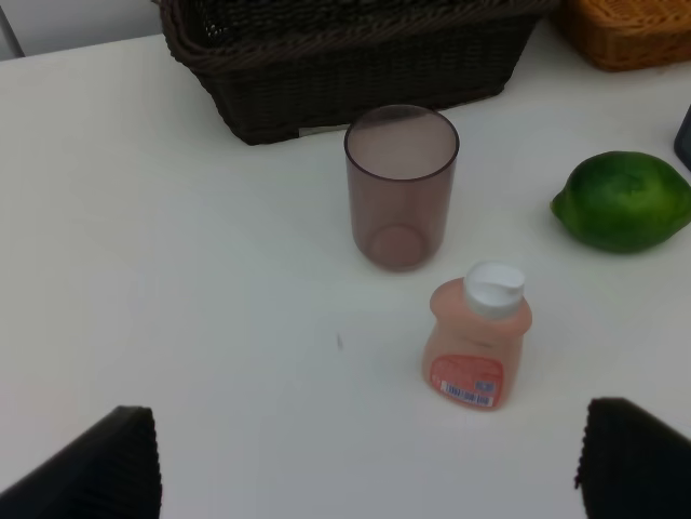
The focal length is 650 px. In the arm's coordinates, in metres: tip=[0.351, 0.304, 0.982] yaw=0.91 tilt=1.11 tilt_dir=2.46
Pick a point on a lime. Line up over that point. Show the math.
Lime: at (625, 201)
Going straight down, the gripper lands: below the image
Offset right in the image ≈ 0.182 m
Offset up in the image ≈ 0.244 m
Image right, in the arm's axes = (cos(yaw), sin(yaw)) = (cos(0.91), sin(0.91)) = (0.614, 0.790)
Image up, in the arm's axes = (-sin(yaw), cos(yaw)) = (-0.790, 0.614)
Move = offset right × image right + offset up × image up = 0.182 × (0.614, 0.790) + 0.244 × (-0.790, 0.614) = (-0.081, 0.294) m
New position = tip + move = (0.351, 0.304) + (-0.081, 0.294) = (0.270, 0.598) m
Length of the move = √((-0.081)² + 0.294²) = 0.305 m
Lined up before moving (within 0.02 m)? 0.305 ≥ 0.02, so no
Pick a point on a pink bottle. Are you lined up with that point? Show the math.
Pink bottle: at (477, 338)
Going straight down, the gripper lands: below the image
Offset right in the image ≈ 0.068 m
Offset up in the image ≈ 0.128 m
Image right, in the arm's axes = (cos(yaw), sin(yaw)) = (cos(0.91), sin(0.91)) = (0.614, 0.790)
Image up, in the arm's axes = (-sin(yaw), cos(yaw)) = (-0.790, 0.614)
Move = offset right × image right + offset up × image up = 0.068 × (0.614, 0.790) + 0.128 × (-0.790, 0.614) = (-0.059, 0.132) m
New position = tip + move = (0.351, 0.304) + (-0.059, 0.132) = (0.292, 0.436) m
Length of the move = √((-0.059)² + 0.132²) = 0.145 m
Lined up (within 0.02 m)? 0.145 ≥ 0.02, so no
